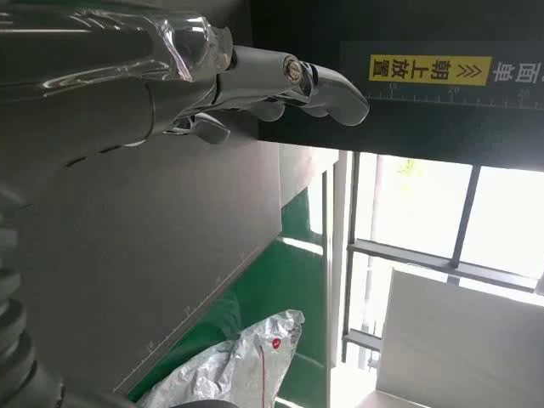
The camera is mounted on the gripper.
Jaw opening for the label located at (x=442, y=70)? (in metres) 0.023 m
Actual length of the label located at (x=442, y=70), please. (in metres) 0.099 m
